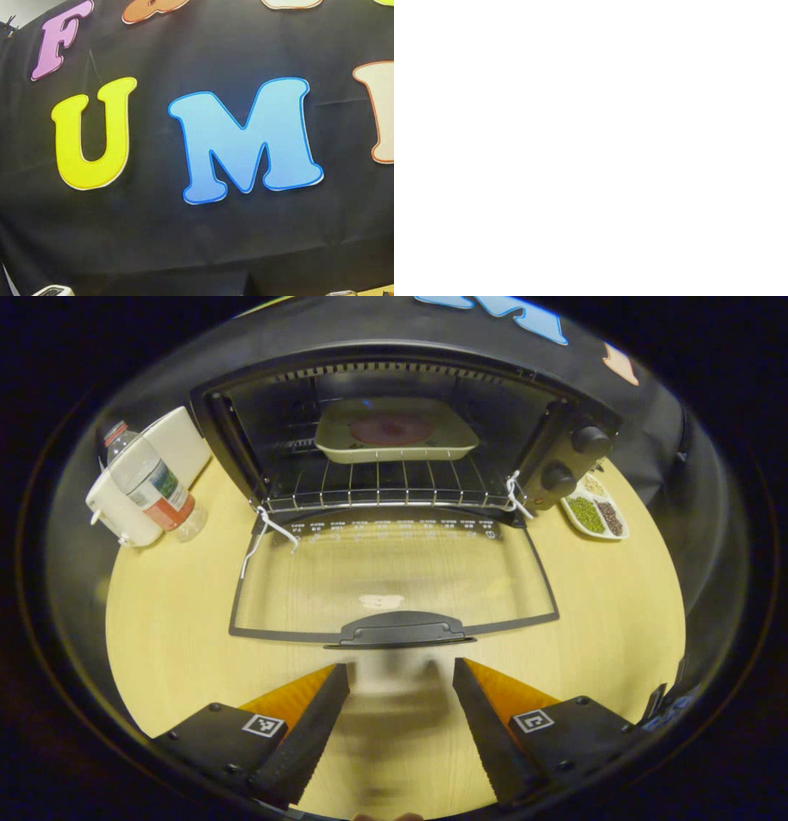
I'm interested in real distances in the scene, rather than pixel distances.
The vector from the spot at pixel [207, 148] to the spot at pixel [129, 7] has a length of 0.615 m.
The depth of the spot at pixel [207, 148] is 0.667 m.
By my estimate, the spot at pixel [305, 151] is 0.602 m from the camera.
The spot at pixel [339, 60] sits 0.599 m from the camera.
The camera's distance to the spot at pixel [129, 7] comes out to 0.797 m.
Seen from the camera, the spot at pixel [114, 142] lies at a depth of 0.737 m.
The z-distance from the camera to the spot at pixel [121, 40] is 0.778 m.
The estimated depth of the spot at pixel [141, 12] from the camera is 0.779 m.
